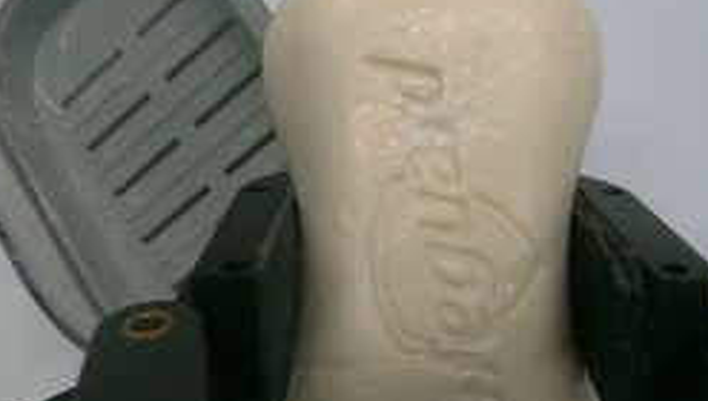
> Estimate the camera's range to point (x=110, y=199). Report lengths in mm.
179 millimetres
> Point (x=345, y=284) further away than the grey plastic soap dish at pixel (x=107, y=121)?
no
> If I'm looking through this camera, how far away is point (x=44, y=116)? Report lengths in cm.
18.7 centimetres
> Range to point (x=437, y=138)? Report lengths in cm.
7.8 centimetres
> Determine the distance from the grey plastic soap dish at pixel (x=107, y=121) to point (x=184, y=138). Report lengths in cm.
2.6 centimetres
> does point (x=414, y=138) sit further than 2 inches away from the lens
yes
